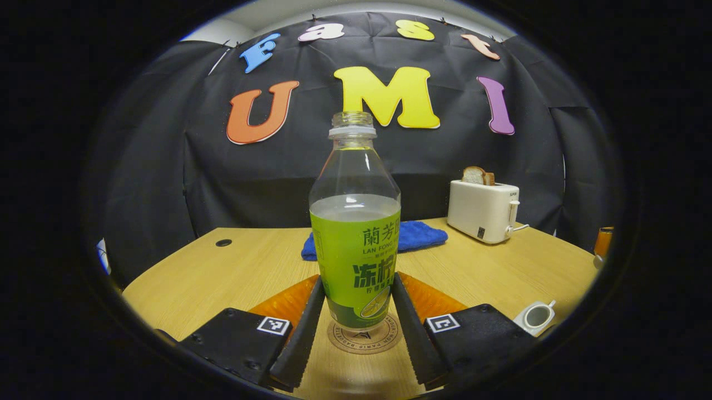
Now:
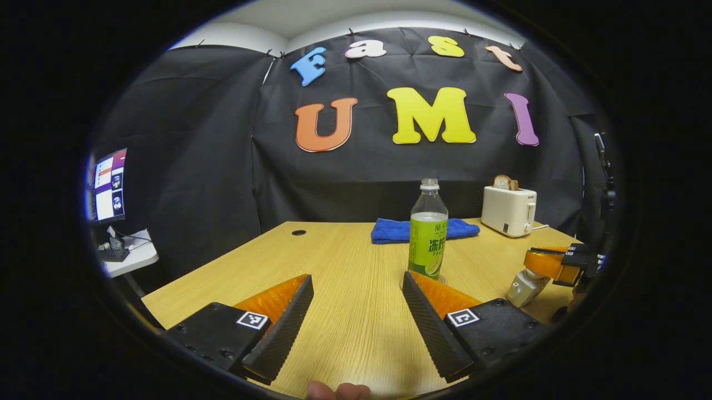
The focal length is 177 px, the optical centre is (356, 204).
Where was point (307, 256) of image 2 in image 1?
[221, 278]
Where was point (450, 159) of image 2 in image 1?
[407, 148]
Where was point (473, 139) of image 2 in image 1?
[436, 124]
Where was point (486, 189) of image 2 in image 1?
[453, 183]
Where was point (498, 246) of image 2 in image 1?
[472, 258]
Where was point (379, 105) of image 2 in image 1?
[323, 87]
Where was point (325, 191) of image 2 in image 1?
[254, 190]
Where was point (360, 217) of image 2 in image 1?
[297, 221]
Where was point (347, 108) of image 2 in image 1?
[286, 92]
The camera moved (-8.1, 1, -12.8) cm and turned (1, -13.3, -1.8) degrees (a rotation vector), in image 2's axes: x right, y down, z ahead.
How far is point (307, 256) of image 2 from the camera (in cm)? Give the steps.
Same point in image 1: (221, 278)
Lens distortion: too large to triangulate
Depth ≈ 41.2 cm
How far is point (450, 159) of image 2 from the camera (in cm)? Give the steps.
Same point in image 1: (407, 148)
Lens distortion: too large to triangulate
Depth ≈ 59.7 cm
